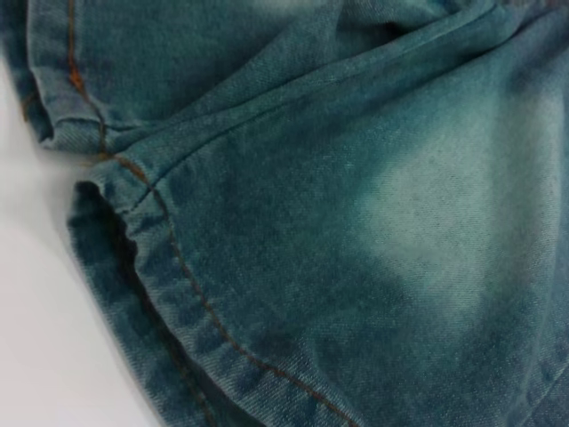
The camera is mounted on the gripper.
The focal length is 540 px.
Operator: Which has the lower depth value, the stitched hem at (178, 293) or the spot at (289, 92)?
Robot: Pretty sure it's the stitched hem at (178, 293).
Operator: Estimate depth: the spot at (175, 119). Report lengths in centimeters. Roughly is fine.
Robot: I'd estimate 20cm.
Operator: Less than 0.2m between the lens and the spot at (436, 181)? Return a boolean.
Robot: False
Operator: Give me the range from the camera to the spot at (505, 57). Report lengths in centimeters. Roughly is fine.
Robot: Roughly 28cm from the viewpoint.
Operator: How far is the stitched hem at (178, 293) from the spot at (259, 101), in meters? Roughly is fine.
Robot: I'd say 0.08m.
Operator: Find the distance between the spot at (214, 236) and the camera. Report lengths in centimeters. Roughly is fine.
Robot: Around 19cm.
